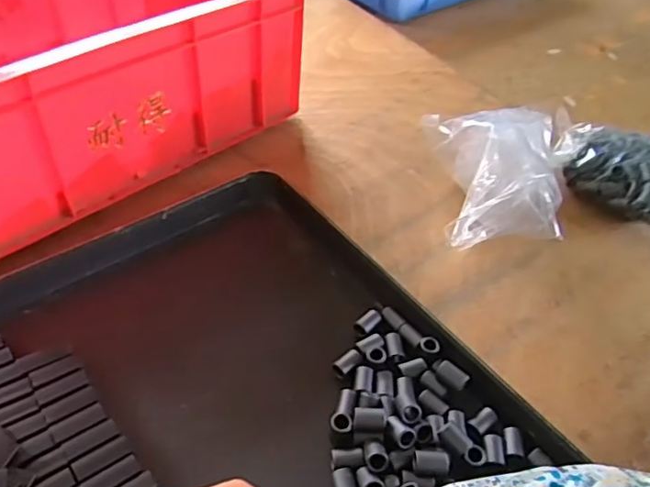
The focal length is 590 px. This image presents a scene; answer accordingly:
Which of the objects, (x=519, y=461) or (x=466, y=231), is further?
(x=466, y=231)

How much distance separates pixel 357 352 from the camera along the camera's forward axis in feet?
1.37

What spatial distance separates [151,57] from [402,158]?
0.26m

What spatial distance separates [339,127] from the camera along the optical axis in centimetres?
62.8

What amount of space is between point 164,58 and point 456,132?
0.875 ft

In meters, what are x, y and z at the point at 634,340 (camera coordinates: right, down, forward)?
(0.243, 0.076, 0.452)

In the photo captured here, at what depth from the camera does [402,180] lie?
0.58 m

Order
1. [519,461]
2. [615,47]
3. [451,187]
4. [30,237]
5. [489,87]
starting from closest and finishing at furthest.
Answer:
[519,461], [30,237], [451,187], [489,87], [615,47]

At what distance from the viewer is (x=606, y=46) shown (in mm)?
813

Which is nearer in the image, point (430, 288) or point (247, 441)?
point (247, 441)

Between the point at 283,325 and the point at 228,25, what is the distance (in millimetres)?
259

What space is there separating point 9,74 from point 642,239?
1.744 feet

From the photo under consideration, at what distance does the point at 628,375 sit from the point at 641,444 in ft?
0.17

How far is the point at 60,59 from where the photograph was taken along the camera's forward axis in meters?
0.42

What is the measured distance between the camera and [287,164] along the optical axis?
0.58 m

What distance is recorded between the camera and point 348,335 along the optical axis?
0.44 meters

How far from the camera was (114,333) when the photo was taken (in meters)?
0.42

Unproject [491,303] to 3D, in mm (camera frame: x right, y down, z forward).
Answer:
(137, 49, 476)

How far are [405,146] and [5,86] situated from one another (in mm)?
364

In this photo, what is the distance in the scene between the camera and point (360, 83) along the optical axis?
69.1 centimetres

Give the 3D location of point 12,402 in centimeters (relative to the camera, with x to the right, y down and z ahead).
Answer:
(-20.0, 10.2, 37.7)

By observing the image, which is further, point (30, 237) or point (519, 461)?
point (30, 237)

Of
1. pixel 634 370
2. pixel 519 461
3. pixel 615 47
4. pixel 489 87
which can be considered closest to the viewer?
pixel 519 461
